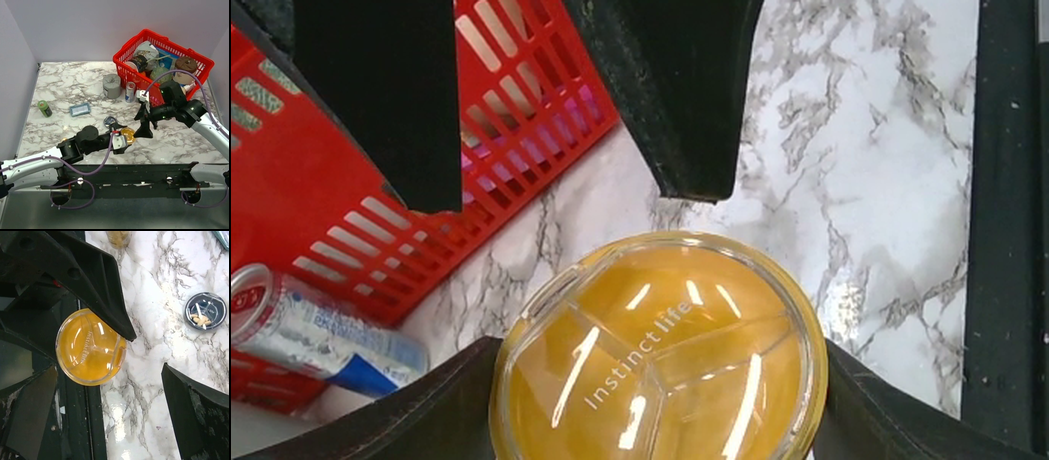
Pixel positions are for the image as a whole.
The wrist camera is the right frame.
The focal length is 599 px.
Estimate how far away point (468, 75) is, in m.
0.380
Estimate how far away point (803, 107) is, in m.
0.436
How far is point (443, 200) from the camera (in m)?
0.160
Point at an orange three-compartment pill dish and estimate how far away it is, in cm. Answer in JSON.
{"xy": [658, 363], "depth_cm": 13.2}
